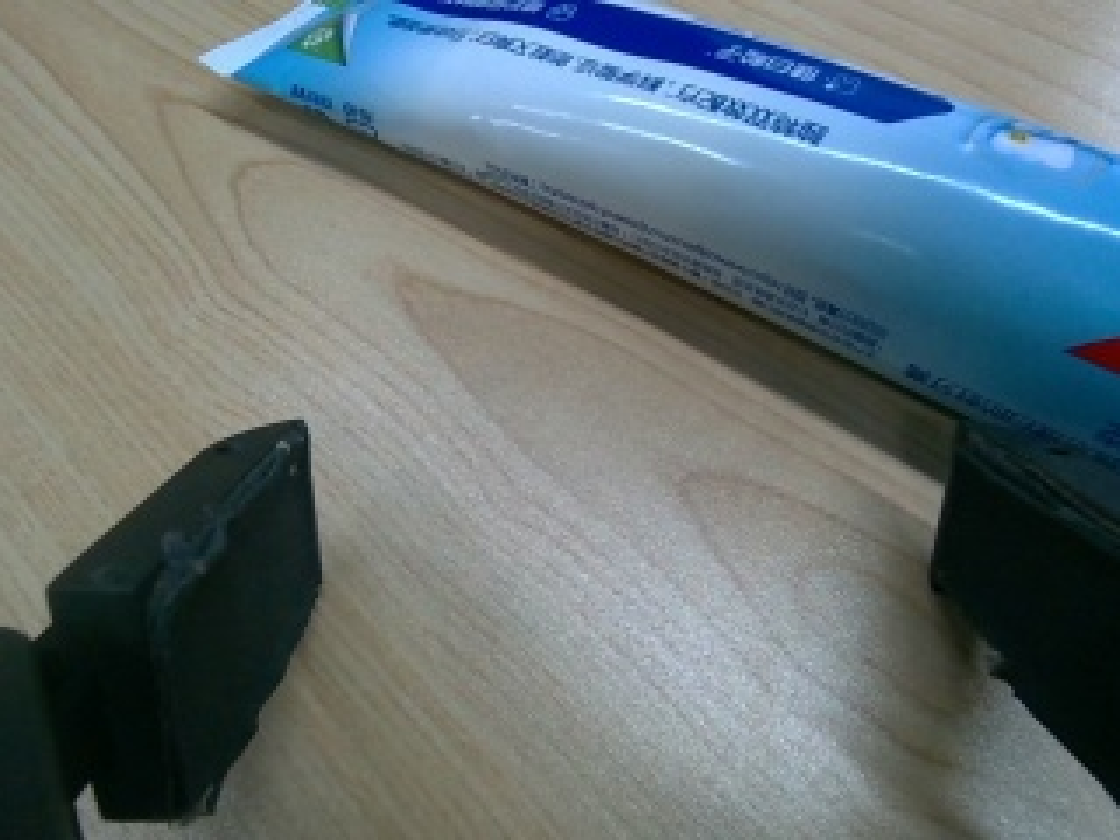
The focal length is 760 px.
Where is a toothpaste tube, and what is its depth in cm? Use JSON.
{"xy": [1058, 285], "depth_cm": 8.8}
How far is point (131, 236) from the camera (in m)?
0.134
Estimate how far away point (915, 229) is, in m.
0.095
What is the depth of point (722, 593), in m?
0.102
